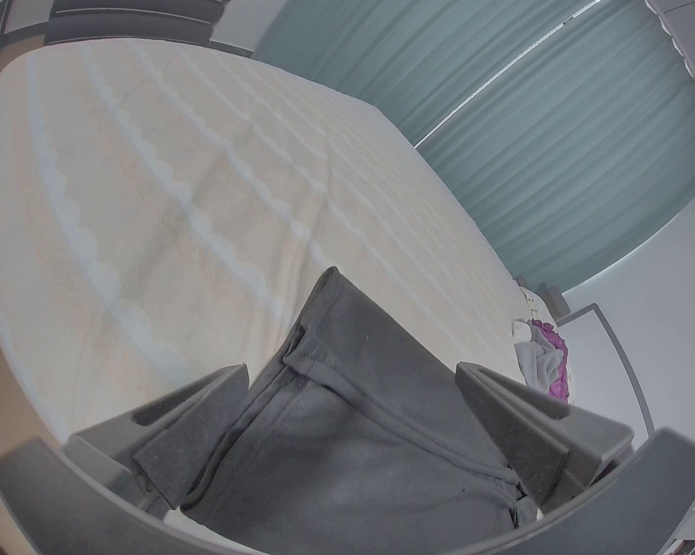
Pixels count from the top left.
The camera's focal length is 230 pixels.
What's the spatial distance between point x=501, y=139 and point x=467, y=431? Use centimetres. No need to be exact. 166 cm
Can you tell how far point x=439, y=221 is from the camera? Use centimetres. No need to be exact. 59 cm
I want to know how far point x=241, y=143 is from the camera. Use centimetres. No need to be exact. 21 cm
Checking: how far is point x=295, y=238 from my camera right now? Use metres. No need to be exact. 0.20 m
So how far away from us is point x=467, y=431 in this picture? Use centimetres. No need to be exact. 20 cm
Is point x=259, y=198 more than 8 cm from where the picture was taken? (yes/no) yes
